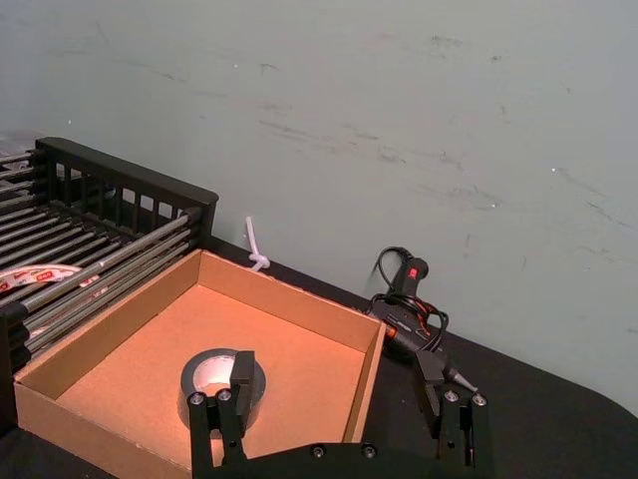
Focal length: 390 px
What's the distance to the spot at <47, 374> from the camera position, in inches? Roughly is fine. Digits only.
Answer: 9
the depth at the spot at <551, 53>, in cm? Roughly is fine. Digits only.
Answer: 34
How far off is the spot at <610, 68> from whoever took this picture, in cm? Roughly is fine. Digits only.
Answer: 33
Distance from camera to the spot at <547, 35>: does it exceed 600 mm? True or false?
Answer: False
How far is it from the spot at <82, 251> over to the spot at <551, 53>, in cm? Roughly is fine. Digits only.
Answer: 47
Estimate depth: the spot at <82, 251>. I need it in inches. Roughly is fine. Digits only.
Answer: 15
